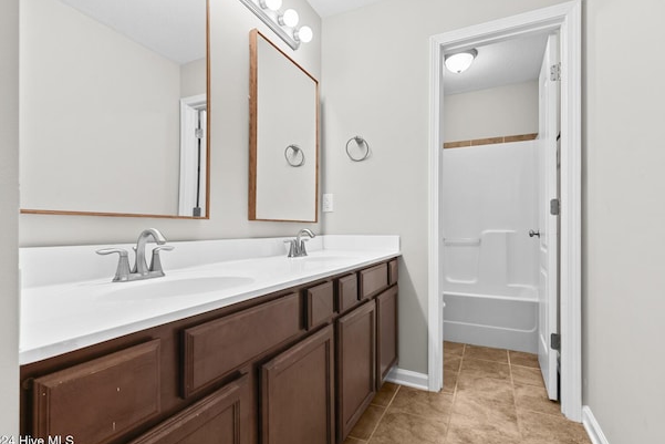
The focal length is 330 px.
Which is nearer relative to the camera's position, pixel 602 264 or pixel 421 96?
pixel 602 264

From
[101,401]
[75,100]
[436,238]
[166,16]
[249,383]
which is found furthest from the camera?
[436,238]

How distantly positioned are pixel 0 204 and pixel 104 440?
0.36 meters

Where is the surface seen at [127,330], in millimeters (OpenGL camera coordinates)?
(-323, -171, -517)

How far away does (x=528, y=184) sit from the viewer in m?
3.01

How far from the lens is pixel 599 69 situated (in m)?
1.46

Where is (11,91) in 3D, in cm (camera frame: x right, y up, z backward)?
(-38, 16, -39)

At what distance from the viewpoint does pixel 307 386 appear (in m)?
1.04

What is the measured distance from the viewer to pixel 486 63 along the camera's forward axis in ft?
9.11

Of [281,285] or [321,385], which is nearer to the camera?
[281,285]

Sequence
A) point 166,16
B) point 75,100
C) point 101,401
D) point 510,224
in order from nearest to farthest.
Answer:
point 101,401
point 75,100
point 166,16
point 510,224

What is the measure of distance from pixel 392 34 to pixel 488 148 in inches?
64.0

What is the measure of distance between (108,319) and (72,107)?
76cm

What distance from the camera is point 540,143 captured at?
2184 mm

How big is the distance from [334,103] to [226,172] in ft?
3.41

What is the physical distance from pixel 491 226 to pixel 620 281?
1.93 metres

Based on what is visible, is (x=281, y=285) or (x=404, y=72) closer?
(x=281, y=285)

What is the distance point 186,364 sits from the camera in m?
0.62

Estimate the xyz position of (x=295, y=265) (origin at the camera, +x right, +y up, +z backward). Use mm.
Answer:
(-152, -180, -1376)

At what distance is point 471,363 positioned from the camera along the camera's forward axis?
7.59 feet

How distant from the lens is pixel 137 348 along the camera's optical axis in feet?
1.76

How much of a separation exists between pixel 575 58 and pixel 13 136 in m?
2.10

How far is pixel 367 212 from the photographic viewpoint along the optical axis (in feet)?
6.92
